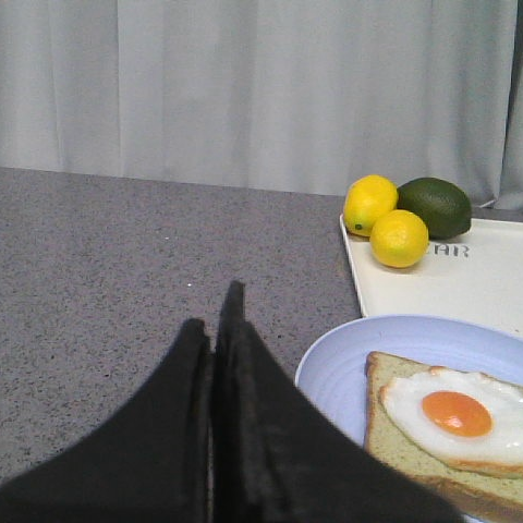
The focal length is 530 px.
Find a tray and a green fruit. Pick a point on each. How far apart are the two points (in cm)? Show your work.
Tray: at (499, 277), depth ~ 57.2 cm
Green fruit: at (436, 201), depth ~ 61.1 cm
Difference in the image plane ~ 9.8 cm
Depth difference = 61.1 - 57.2 = 3.9 cm
Total distance = sqrt(difference in the image plane**2 + depth difference**2) = sqrt(9.8**2 + 3.9**2) = 10.5 cm
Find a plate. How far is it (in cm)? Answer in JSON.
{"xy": [329, 376], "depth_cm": 39.3}
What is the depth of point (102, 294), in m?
0.50
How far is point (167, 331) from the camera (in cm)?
45.4
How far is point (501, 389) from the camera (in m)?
0.36
